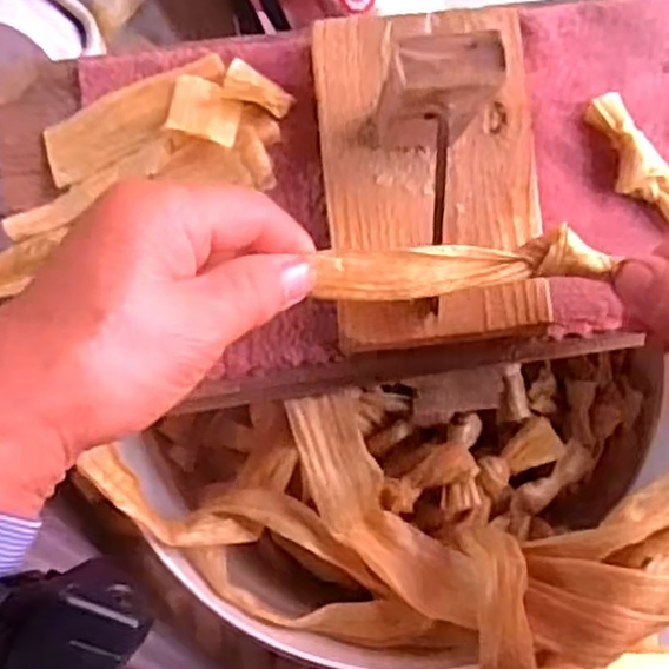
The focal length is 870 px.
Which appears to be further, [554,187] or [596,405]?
[596,405]

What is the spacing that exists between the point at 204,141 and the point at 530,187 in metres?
0.139

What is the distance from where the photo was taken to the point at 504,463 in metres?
0.452

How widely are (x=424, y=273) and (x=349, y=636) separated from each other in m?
0.195

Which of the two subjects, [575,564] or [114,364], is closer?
[114,364]

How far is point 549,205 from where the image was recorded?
15.12 inches

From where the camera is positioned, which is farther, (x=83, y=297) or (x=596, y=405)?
(x=596, y=405)

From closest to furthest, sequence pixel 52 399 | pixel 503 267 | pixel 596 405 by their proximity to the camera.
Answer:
pixel 52 399 → pixel 503 267 → pixel 596 405

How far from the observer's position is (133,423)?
26.0 cm

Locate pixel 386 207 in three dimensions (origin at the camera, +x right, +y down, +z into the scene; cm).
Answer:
(2.2, -5.3, 36.9)

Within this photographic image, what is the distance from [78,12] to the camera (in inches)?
25.51

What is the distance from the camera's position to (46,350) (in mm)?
245

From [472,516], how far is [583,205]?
0.175m

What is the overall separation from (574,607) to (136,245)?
253 mm

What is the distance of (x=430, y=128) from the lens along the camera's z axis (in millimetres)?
372

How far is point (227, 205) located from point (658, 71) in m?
0.220

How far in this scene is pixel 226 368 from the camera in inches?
14.89

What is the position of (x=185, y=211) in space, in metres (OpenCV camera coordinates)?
(-0.046, -0.038, 0.274)

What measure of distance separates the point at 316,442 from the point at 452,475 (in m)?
0.090

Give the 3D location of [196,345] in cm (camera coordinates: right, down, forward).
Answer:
(-4.2, 0.4, 26.6)

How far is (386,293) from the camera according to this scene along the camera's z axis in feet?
1.017

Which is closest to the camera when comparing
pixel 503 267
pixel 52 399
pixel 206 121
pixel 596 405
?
pixel 52 399

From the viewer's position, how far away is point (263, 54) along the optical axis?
1.290 ft
